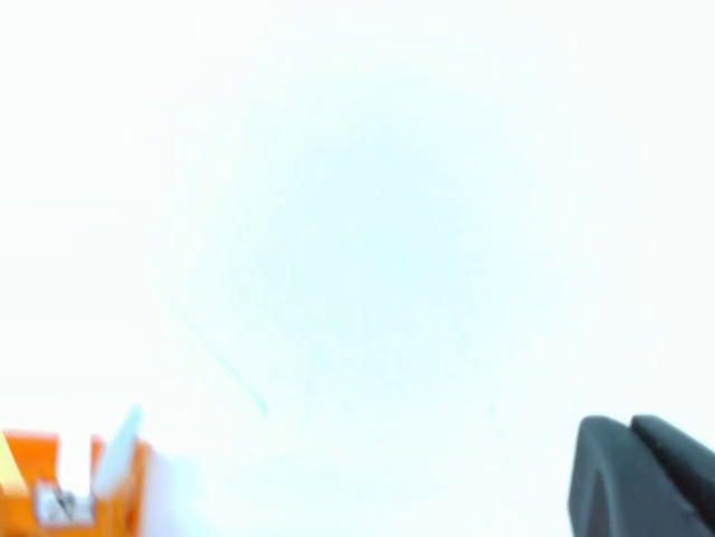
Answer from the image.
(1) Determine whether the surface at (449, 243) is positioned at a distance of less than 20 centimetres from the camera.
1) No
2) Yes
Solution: 1
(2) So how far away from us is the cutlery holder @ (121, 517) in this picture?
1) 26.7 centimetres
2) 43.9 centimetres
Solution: 2
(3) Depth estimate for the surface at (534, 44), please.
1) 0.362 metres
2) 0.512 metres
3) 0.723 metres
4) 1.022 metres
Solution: 2
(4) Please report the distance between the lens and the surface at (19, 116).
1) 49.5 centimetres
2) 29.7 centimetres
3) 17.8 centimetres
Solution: 1
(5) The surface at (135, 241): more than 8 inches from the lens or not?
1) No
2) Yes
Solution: 2
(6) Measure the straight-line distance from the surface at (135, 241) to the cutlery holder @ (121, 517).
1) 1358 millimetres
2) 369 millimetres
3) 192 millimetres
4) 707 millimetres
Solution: 3
